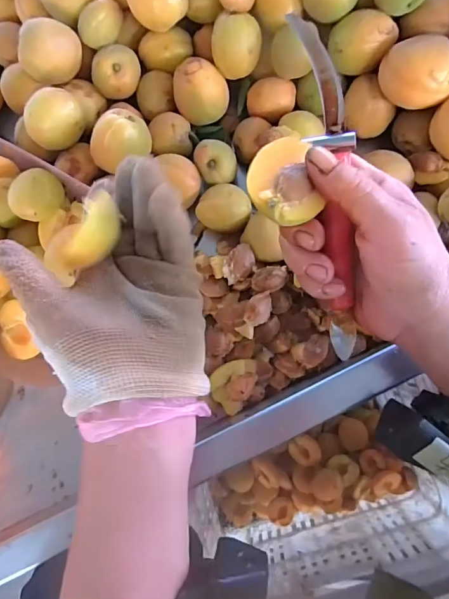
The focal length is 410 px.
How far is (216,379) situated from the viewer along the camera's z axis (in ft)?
1.105

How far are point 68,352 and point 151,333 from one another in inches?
1.72

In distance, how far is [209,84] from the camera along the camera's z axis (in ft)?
1.135

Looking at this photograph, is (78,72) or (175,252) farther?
(78,72)

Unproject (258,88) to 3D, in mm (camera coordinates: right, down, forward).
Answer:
(29, -182, 358)

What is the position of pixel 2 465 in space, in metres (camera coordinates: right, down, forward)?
(-0.198, 0.148, 0.365)

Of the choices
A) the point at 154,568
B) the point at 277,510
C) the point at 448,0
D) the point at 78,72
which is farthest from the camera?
the point at 277,510

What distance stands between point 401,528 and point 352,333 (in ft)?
1.428

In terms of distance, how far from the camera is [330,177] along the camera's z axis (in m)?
0.212

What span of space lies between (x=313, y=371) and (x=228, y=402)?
0.075 meters

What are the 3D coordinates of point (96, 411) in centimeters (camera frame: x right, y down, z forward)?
(-6.5, 5.6, 20.7)

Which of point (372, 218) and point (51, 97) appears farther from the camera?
point (51, 97)

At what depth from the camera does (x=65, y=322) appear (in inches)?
8.43

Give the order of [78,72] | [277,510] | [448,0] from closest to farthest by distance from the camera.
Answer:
[448,0], [78,72], [277,510]

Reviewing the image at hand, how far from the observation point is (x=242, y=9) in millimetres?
331

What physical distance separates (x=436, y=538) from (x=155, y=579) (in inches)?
17.65

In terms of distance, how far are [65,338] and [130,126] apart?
0.197 metres

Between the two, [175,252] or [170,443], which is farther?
[175,252]

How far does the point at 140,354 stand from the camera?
214 millimetres

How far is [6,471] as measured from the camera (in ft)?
1.193

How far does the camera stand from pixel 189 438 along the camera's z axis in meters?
0.229

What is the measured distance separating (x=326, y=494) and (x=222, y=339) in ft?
1.416

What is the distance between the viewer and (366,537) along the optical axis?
0.562m
